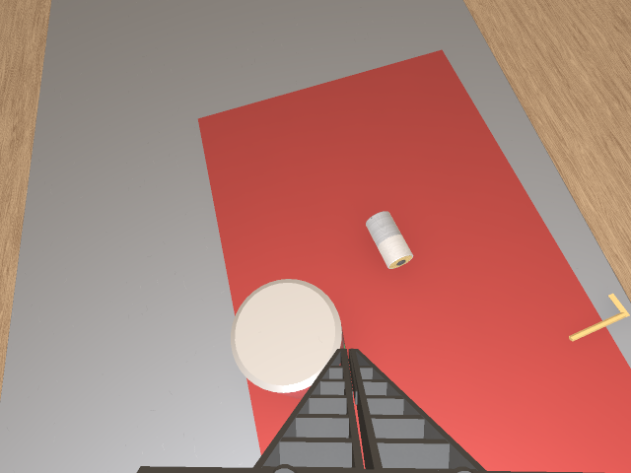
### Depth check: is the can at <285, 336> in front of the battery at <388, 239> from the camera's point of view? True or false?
true

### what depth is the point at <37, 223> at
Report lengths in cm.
44.6 centimetres

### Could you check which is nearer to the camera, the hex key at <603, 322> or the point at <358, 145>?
the hex key at <603, 322>

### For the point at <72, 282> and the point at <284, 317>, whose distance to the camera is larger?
the point at <72, 282>

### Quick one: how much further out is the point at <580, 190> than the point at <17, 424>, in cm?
103.4 centimetres

